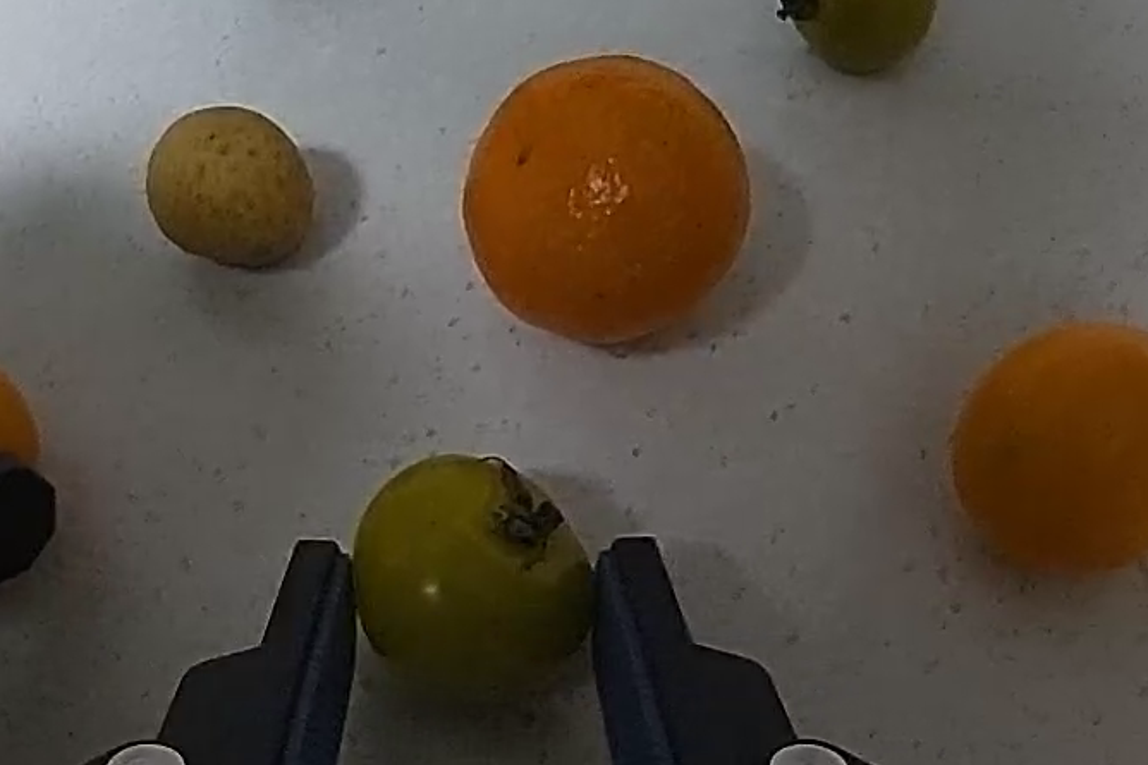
Edge to edge, the green fruit spans 1 inch.
The z-distance from the camera to the green fruit is 4 inches.
